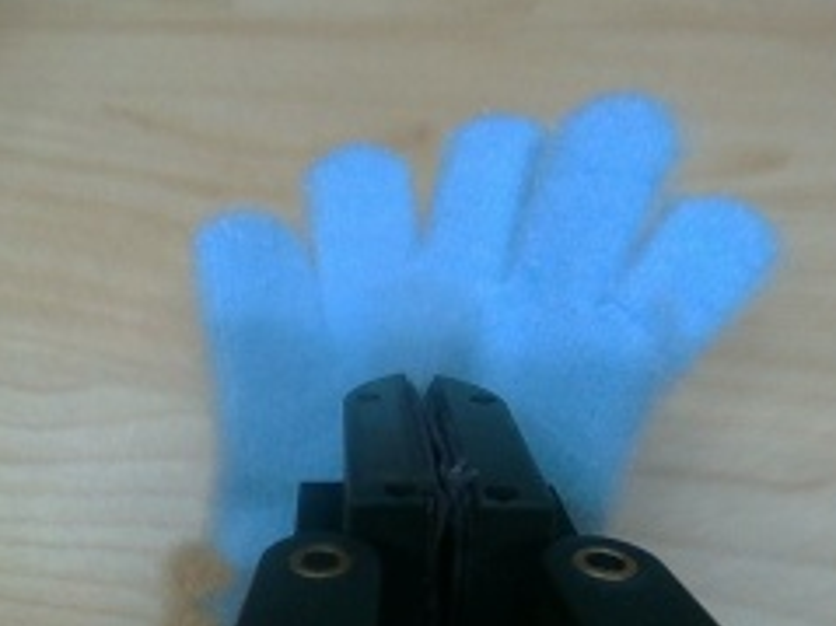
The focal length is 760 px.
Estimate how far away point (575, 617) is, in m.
0.065
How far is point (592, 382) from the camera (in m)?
0.147
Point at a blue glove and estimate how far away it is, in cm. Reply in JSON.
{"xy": [571, 278], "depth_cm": 14.9}
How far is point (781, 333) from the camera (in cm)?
16.9
